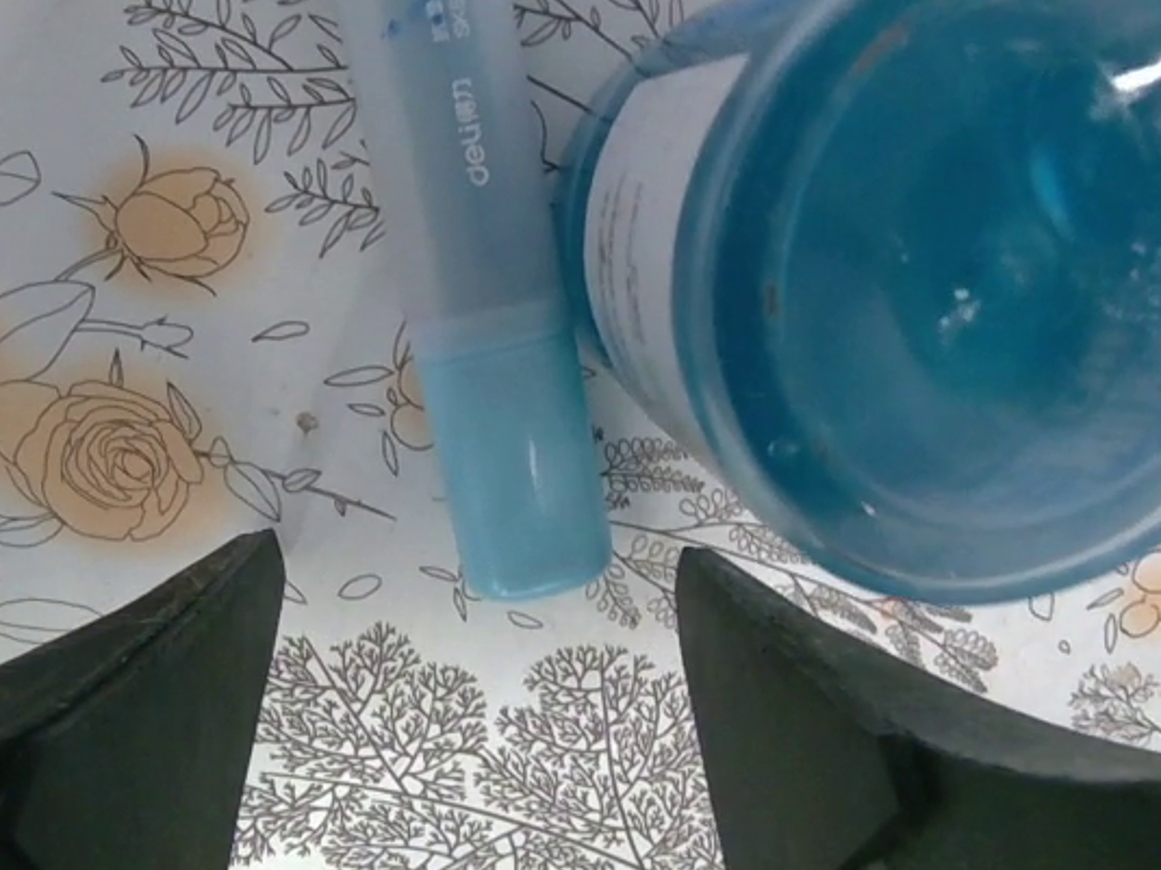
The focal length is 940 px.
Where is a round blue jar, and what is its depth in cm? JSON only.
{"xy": [992, 246], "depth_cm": 8.0}
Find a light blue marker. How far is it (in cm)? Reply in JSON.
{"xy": [493, 333], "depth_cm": 13.1}
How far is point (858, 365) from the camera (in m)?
0.08
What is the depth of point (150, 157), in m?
0.14
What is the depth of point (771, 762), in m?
0.10
